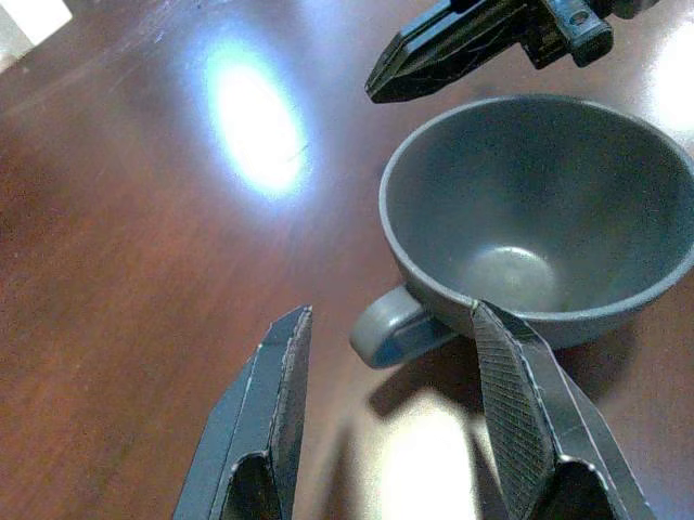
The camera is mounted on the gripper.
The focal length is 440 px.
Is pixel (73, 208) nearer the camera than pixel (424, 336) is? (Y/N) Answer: N
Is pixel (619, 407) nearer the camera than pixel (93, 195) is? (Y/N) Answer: Y
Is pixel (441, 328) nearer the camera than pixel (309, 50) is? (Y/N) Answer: Y
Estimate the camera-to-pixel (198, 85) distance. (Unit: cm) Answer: 36.3 cm
